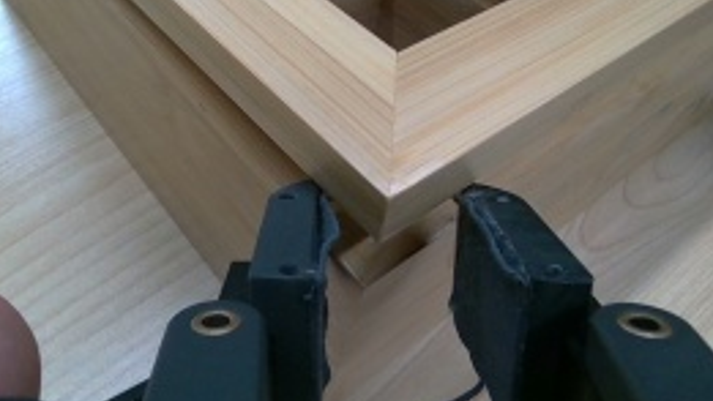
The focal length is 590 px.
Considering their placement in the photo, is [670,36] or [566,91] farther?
[670,36]

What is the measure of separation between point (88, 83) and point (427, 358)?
0.147 metres

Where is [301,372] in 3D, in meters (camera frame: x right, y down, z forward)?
(-0.007, 0.022, 0.076)

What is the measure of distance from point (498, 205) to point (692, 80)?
5.40 inches

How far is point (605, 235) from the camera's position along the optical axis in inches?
8.50

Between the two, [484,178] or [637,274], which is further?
[637,274]

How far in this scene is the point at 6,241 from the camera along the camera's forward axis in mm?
181

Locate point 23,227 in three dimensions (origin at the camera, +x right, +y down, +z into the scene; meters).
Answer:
(-0.107, 0.009, 0.185)

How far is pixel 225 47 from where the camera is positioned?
0.097m

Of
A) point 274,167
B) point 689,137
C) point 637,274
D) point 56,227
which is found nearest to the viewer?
point 274,167

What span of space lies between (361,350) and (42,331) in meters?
0.096

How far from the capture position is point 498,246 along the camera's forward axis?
8.2 cm

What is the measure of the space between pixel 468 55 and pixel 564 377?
0.177 feet

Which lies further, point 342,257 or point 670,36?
point 670,36

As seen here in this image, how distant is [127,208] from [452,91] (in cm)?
13.7

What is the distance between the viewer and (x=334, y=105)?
0.092 m

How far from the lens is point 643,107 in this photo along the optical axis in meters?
0.173

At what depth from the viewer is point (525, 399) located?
0.078 m

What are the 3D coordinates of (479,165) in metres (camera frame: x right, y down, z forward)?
(0.020, -0.006, 0.096)

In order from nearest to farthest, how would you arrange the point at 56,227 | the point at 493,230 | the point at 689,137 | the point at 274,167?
the point at 493,230, the point at 274,167, the point at 56,227, the point at 689,137

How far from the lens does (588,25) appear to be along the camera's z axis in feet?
0.360

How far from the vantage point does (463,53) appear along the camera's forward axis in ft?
0.334

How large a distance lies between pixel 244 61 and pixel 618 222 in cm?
17.2
